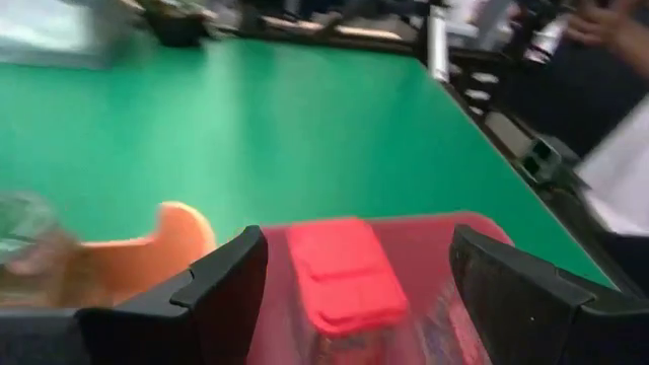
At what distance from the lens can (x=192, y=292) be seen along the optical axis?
0.207 feet

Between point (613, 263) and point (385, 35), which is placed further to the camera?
point (385, 35)

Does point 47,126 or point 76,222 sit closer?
point 76,222

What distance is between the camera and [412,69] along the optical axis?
67.7cm

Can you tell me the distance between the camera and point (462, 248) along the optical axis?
0.315 ft

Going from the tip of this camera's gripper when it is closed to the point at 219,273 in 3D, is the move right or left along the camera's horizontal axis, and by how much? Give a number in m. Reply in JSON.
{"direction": "left", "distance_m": 0.034}

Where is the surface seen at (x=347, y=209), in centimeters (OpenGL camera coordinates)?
(2.0, -2.4, -33.6)

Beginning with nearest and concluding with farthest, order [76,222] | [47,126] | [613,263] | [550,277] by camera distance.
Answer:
[550,277] < [76,222] < [613,263] < [47,126]

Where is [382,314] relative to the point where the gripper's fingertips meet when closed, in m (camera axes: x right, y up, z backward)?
(0.017, -0.044, -0.050)

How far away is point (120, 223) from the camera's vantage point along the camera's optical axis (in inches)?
11.13

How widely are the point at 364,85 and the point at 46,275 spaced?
0.52 meters

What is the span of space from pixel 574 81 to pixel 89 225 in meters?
2.33

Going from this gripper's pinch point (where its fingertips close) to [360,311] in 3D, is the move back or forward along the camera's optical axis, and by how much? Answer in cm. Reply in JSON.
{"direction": "forward", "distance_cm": 4.7}

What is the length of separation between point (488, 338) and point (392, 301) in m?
0.08

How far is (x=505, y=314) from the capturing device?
77 mm

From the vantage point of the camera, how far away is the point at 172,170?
34.5 cm

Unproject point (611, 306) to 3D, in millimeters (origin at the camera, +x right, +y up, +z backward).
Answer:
(50, -21, -57)

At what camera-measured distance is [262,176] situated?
355mm

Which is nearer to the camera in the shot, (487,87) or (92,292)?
(92,292)

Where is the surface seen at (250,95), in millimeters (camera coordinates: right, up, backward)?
(-115, 136, -493)

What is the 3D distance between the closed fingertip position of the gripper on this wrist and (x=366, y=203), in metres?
0.24

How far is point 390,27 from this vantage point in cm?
77.0

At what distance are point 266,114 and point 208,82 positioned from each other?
0.13 meters

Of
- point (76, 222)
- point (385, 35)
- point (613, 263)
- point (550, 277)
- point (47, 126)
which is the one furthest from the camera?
point (385, 35)

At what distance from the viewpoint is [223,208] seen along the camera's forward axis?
0.31 metres

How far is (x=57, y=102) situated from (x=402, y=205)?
0.45 m

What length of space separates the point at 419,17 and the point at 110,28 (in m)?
0.60
